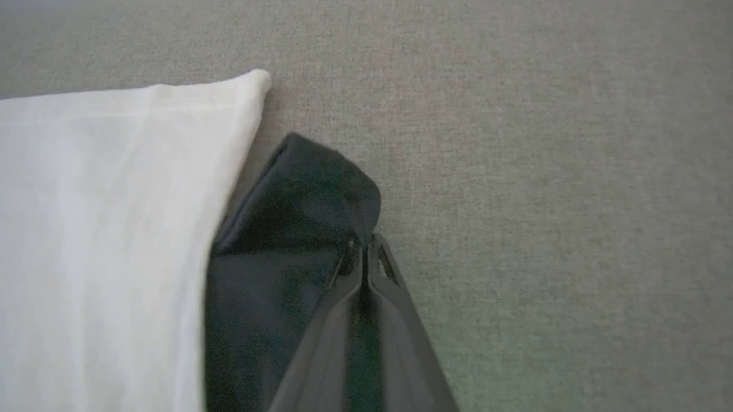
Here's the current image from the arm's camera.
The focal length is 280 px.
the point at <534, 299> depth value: 11.6 centimetres
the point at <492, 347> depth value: 11.3 centimetres
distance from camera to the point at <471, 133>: 13.6 centimetres
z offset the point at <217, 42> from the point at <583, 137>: 2.6 centimetres
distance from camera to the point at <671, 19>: 14.1 centimetres
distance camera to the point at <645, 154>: 12.6 centimetres
